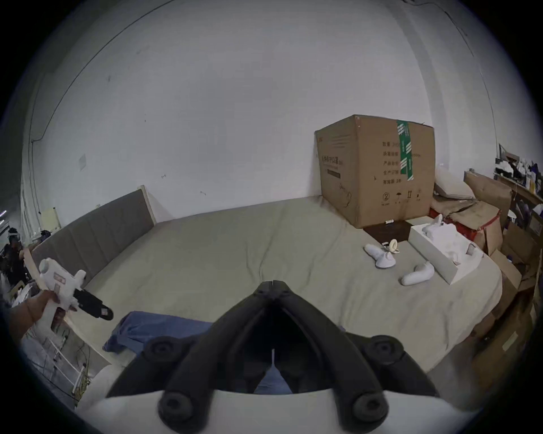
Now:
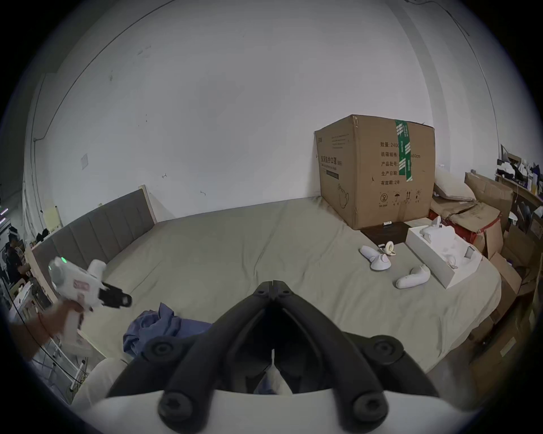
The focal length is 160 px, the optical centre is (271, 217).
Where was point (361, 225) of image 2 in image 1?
[364, 224]
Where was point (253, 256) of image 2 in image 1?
[257, 256]
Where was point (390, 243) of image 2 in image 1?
[394, 241]
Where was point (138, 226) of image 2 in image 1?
[137, 227]
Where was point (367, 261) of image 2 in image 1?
[372, 259]
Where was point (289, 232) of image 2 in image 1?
[292, 232]
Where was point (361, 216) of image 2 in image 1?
[363, 214]
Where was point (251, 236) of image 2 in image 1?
[254, 236]
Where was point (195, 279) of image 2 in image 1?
[198, 280]
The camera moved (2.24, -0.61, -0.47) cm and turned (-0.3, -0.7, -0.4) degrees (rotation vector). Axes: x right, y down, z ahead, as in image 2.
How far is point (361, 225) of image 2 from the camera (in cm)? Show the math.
Match in image 1: (364, 224)
Lens distortion: too large to triangulate
Depth ≈ 66.6 cm
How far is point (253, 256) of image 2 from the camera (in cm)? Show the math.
Match in image 1: (257, 256)
Lens distortion: small
With the camera's turn undone = (257, 256) rotated by (0.3, 0.7, 0.4) degrees = (259, 255)
Shift in x = 259 − 253 = 6 px, too small to triangulate
Depth ≈ 60.7 cm
